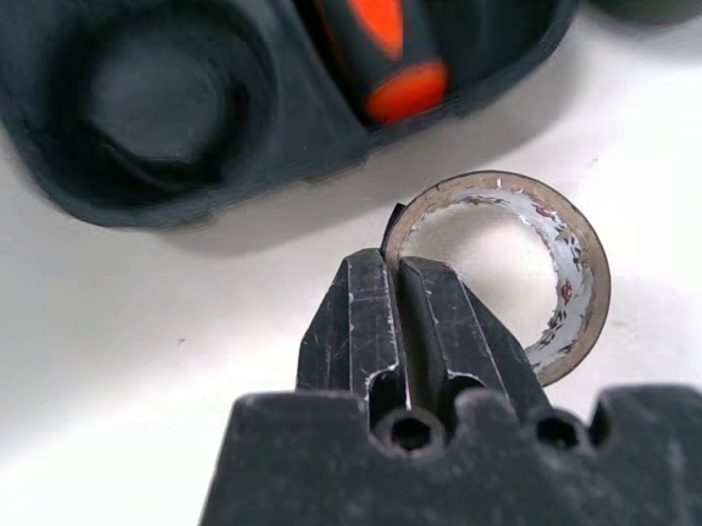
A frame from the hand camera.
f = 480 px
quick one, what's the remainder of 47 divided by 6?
The remainder is 5, since 6 times 7 is 42.

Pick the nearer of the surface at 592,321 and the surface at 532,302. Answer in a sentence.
Of the two, the surface at 592,321 and the surface at 532,302, the one nearest the camera is the surface at 592,321.

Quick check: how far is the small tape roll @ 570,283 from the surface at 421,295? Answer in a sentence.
As the crow flies, the small tape roll @ 570,283 to the surface at 421,295 is 4.3 centimetres.

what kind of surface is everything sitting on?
A plain white surface

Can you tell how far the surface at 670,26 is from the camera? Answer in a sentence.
Looking through the camera, the surface at 670,26 is about 13.0 centimetres away.

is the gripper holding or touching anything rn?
Its jaws appear to be closed around the edge of the ring-shaped roll.

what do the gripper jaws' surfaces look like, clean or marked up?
Scuffed, with pale scratches

